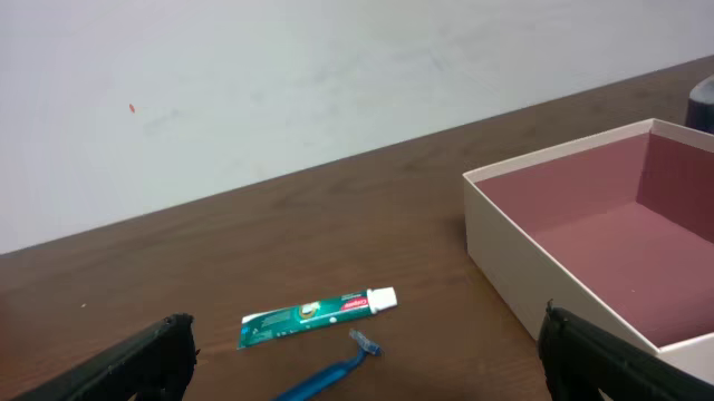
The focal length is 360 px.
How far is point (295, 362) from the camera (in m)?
0.294
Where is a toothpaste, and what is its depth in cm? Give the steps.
Pixel: (271, 324)
Edges: (241, 332), (395, 293)
Apparent span = sqrt((395 - 241)**2 + (332 - 293)**2) = 159 px
Physical span ~ 14.4 cm
Distance from the camera = focal length * physical span / apparent span = 360 * 14.4 / 159 = 32.6 cm
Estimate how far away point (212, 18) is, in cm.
48.7
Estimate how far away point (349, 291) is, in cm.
35.1
